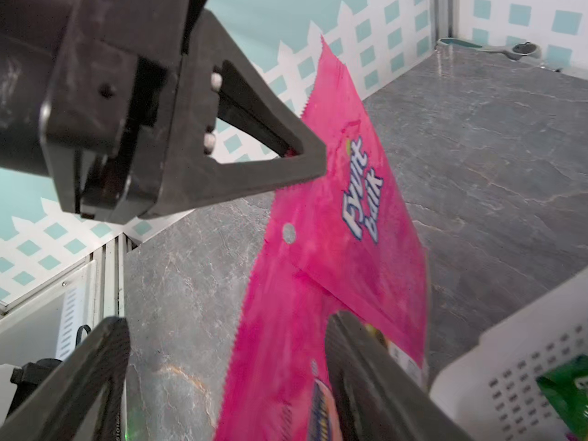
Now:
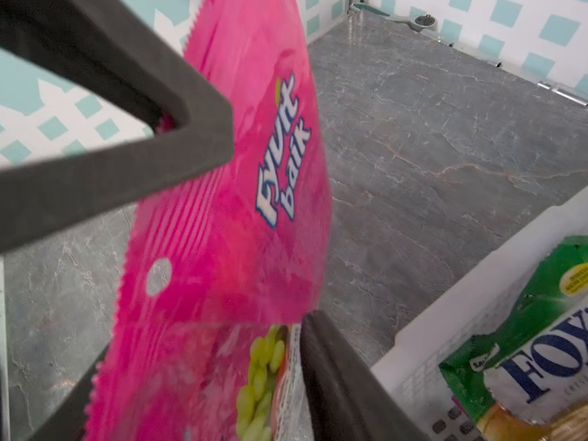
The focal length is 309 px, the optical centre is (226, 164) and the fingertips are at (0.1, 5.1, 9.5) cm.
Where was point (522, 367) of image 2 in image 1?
out of view
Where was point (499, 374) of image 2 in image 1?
out of view
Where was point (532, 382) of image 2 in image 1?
out of view
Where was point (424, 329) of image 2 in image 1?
[514, 333]
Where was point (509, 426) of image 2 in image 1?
out of view
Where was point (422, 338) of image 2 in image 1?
[512, 342]
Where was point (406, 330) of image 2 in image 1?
[492, 331]
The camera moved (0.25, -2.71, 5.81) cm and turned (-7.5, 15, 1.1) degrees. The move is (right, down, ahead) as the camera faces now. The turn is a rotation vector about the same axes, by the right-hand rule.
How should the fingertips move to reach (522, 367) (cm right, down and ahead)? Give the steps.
In image 1: out of view, so can't triangulate
Depth by eye ≈ 18.1 cm
Right of the camera ≈ 17.4 cm
Down from the camera ≈ 11.1 cm
Offset = (right, down, depth) - fingertips = (17.4, 11.1, 18.1) - (0.1, 5.1, 9.5) = (17.3, 6.0, 8.6) cm
If I closed now, would that point be between the fingertips? no
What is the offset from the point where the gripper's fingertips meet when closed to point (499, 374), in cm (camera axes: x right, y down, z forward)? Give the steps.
In image 1: out of view, so can't triangulate
Depth by eye ≈ 18.5 cm
Right of the camera ≈ 16.4 cm
Down from the camera ≈ 11.7 cm
Offset = (right, down, depth) - fingertips = (16.4, 11.7, 18.5) - (0.1, 5.1, 9.5) = (16.3, 6.6, 9.0) cm
If I closed now, would that point be between the fingertips? no
